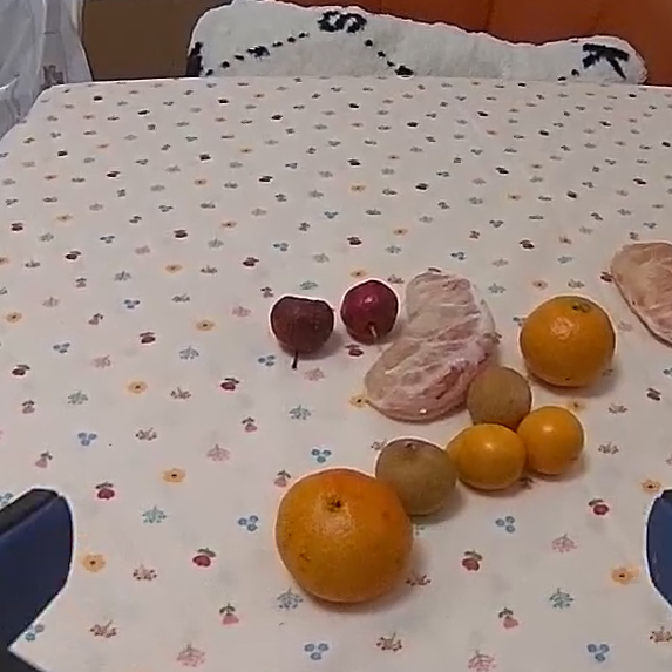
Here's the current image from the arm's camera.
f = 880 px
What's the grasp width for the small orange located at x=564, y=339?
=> 39 mm
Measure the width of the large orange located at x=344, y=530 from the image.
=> 41 mm
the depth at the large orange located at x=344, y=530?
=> 252 mm
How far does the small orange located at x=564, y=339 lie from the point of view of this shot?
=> 343 mm
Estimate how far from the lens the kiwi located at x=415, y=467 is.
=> 288 mm
